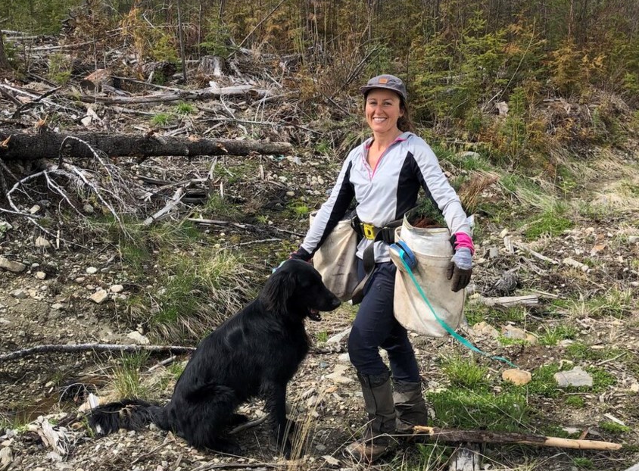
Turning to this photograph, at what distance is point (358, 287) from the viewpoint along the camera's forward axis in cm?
321

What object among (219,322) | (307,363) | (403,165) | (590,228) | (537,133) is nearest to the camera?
(403,165)

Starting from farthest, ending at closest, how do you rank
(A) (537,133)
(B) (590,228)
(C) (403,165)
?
(A) (537,133) → (B) (590,228) → (C) (403,165)

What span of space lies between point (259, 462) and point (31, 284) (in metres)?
3.24

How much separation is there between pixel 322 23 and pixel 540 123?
186 inches

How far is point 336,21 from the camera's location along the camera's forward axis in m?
11.1

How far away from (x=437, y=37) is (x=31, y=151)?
767 centimetres

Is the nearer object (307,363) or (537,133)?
(307,363)

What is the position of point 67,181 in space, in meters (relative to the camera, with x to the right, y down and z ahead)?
(-2.84, -0.61, 6.22)

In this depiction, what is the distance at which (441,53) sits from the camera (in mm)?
10276

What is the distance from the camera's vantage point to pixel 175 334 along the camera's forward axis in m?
5.20

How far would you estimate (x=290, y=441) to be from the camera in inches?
130

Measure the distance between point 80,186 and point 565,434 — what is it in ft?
17.2

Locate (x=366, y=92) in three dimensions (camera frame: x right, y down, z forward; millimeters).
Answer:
(255, -783, 3041)

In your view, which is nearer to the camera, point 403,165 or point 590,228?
point 403,165

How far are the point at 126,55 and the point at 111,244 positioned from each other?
19.4 feet

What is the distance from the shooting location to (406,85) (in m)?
10.1

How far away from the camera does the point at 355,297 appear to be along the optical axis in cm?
327

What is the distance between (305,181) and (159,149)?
229 centimetres

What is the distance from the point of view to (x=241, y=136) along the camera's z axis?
28.2 feet

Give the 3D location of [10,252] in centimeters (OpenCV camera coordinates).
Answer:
(-300, 17, 538)

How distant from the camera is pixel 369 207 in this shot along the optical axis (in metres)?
3.07
